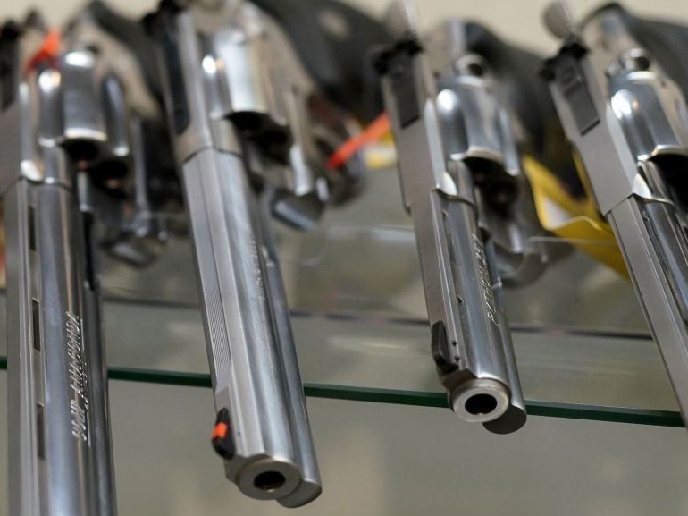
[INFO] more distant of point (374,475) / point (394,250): point (374,475)
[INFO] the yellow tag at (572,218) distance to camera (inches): 24.8
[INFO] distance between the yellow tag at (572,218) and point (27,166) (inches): 8.5
